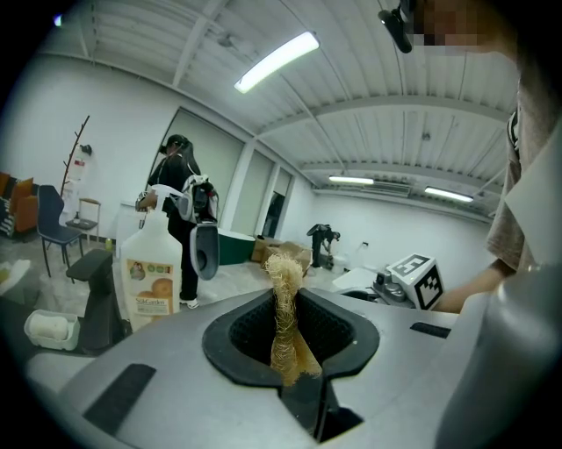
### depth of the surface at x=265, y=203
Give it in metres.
~3.533 m

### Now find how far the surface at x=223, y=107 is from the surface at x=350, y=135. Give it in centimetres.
~247.9 cm

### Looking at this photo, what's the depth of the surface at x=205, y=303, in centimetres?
~115.6 cm

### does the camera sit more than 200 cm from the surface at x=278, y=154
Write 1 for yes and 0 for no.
1

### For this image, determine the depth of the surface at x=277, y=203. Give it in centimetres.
~409.2 cm

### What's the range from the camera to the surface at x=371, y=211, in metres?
~3.825 m

